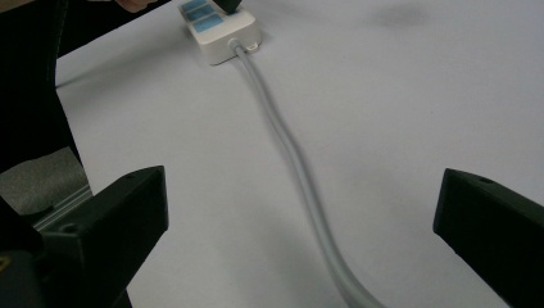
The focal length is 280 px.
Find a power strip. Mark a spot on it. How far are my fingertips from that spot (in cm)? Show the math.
Where the fingertips would meet: at (293, 170), depth ≈ 11.2 cm
Power strip: at (216, 27), depth ≈ 31.3 cm
Ahead = object depth − fingertip depth = 31.3 − 11.2 = 20.1 cm
Right of the fingertips ≈ -7.1 cm
Down from the fingertips ≈ -14.9 cm
Total distance = √(ahead² + right² + down²) = √(20.1² + (-7.1)² + (-14.9)²) = 26.0 cm
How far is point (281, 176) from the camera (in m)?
0.203
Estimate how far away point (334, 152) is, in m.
0.204
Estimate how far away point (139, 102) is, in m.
0.319
